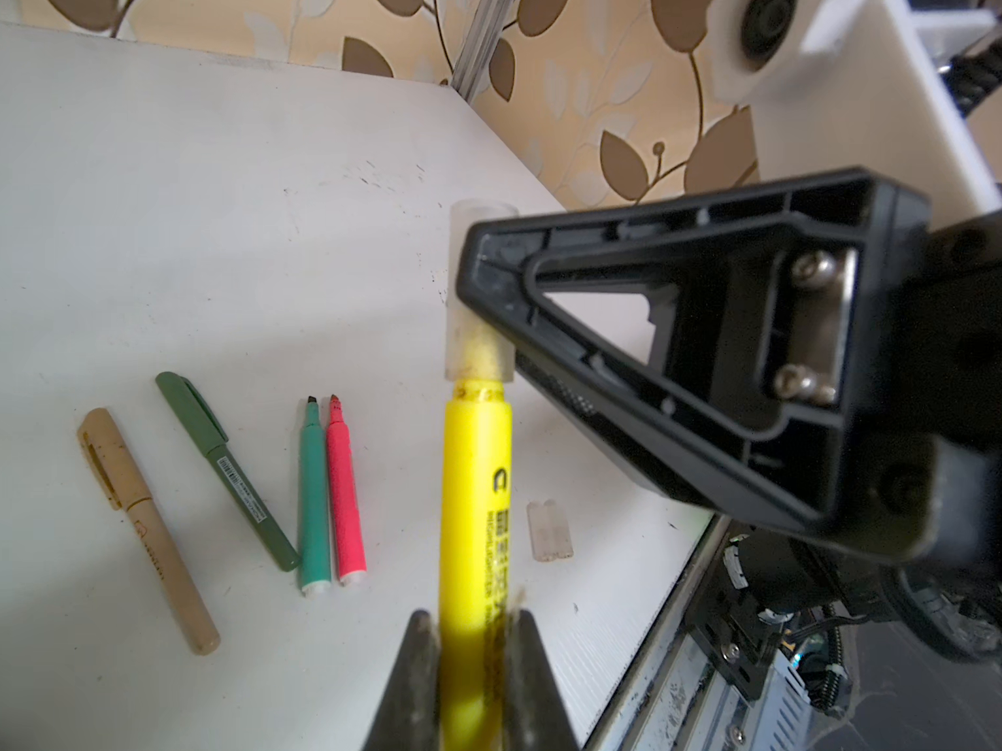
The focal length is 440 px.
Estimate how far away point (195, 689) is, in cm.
20.2
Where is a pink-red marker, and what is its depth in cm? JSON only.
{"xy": [352, 566], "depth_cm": 25.0}
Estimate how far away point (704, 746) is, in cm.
29.2
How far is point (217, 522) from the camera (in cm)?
24.3
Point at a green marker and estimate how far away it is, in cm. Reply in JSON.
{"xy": [313, 465], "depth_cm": 27.3}
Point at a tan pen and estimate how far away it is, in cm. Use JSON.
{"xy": [100, 435], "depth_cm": 23.2}
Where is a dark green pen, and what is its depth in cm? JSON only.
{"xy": [187, 402], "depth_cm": 26.2}
